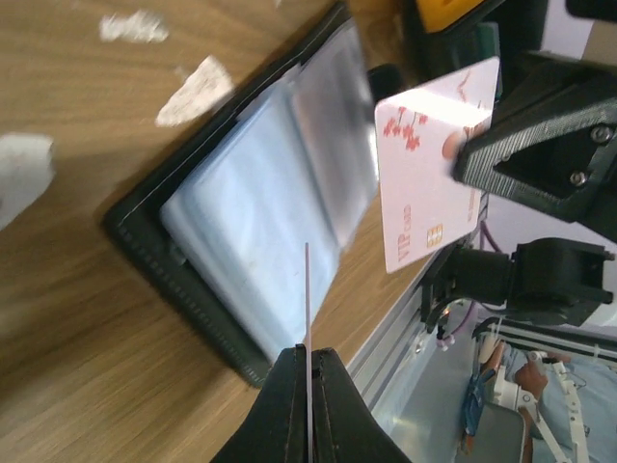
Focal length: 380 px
To bring the tool in line with the pale pinkish card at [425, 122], nudge it right.
Projected onto the approach axis, the distance from the fingertips to the pale pinkish card comes to seven centimetres.
In the wrist view, the vertical jog that puts the tool tip in line with the pale pinkish card is five centimetres up.
